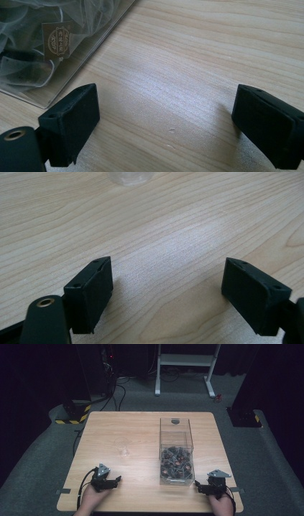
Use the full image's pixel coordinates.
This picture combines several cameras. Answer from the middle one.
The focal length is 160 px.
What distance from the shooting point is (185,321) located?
0.305 feet

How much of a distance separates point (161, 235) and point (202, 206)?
0.050m

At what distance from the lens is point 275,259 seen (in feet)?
0.373

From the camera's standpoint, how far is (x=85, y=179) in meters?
0.159

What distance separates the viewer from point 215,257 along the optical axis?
0.114 metres

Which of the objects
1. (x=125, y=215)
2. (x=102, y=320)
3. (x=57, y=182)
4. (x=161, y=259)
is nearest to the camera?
(x=102, y=320)

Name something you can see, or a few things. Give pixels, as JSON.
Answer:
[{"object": "clear cup", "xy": [130, 177]}]

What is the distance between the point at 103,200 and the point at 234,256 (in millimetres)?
122

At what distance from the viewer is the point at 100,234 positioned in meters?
0.125

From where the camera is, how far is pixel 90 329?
0.066 meters

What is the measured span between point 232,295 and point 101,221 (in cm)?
11.1

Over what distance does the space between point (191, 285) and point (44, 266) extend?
0.104 meters

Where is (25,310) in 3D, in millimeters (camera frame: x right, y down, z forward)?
(-78, 32, 96)

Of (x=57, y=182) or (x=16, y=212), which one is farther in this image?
(x=57, y=182)

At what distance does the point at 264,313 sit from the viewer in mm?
61

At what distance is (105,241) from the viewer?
12.1 cm

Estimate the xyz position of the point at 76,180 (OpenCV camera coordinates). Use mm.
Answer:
(-77, -79, 158)
